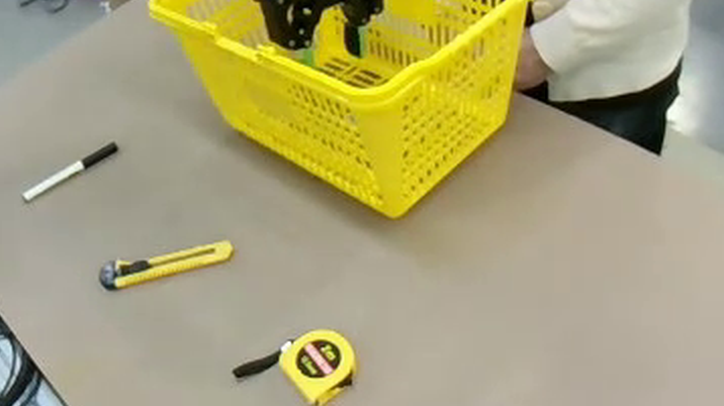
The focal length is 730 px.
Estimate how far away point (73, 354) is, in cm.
70.8
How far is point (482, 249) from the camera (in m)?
0.673
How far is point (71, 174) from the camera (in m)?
0.899
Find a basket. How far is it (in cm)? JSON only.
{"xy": [401, 108], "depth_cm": 58.9}
